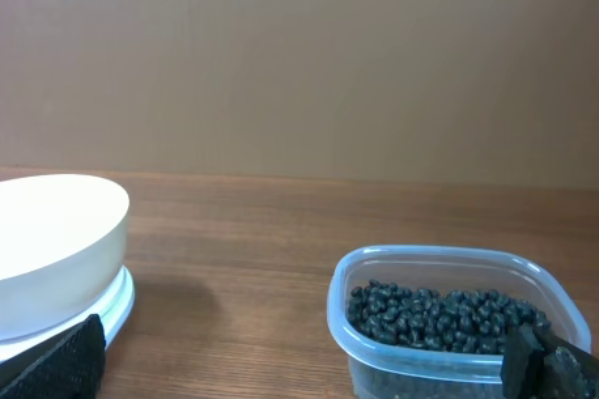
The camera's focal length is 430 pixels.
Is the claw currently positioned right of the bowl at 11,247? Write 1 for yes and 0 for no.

1

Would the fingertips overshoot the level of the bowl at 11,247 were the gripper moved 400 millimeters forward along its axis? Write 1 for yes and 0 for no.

1

